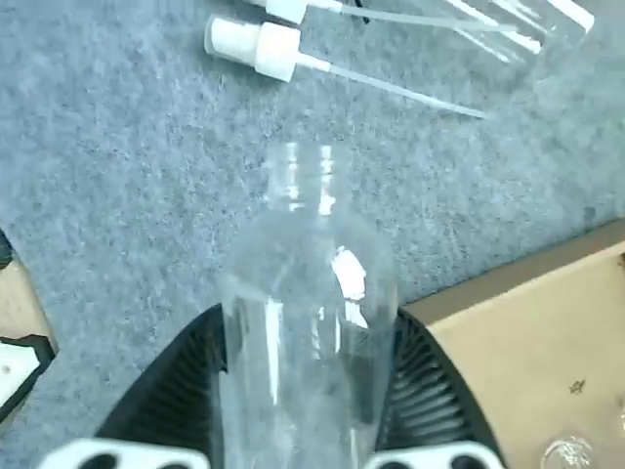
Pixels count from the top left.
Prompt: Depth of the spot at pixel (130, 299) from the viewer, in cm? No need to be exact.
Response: about 22 cm

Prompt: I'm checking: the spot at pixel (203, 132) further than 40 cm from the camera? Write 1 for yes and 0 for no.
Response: 0

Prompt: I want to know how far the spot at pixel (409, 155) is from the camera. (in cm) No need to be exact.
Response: about 23 cm

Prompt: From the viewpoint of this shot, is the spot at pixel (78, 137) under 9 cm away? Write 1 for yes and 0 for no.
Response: 0

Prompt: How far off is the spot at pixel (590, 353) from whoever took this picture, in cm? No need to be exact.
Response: about 24 cm

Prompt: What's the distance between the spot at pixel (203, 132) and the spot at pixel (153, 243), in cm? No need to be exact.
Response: about 6 cm

